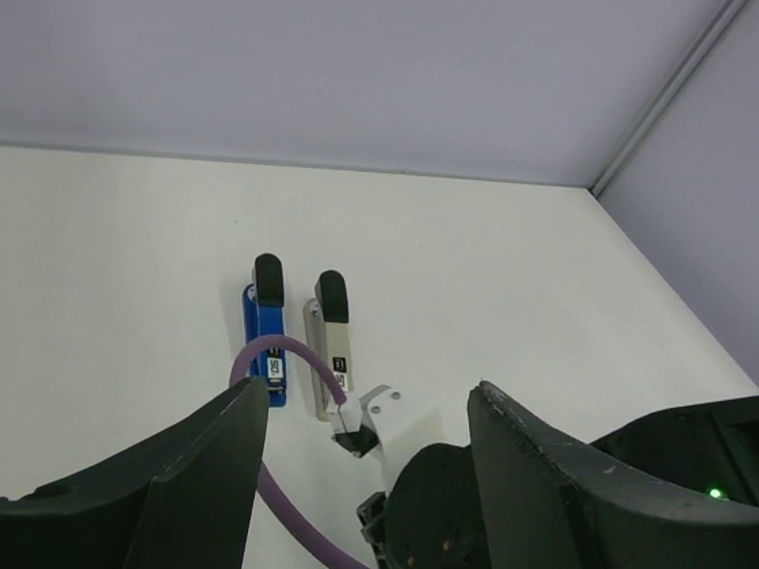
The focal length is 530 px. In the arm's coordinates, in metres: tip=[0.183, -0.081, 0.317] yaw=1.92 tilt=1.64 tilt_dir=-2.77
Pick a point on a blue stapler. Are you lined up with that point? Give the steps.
Blue stapler: pixel (263, 298)
Where the gripper would land if lowered vertically: below the image
Gap right in the image ≈ -0.029 m
Gap up in the image ≈ 0.283 m
Image right, in the arm's axes = (cos(yaw), sin(yaw)) = (cos(1.92), sin(1.92)) = (-0.342, 0.940)
Image up, in the arm's axes = (-sin(yaw), cos(yaw)) = (-0.940, -0.342)
Move = gap right × image right + gap up × image up = -0.029 × (-0.342, 0.940) + 0.283 × (-0.940, -0.342) = (-0.256, -0.124) m
Target = tip + move = (0.183, -0.081) + (-0.256, -0.124) = (-0.073, -0.205) m
Distance to move = √((-0.256)² + (-0.124)²) = 0.284 m
Lined up (within 0.02 m)? 0.284 ≥ 0.02, so no
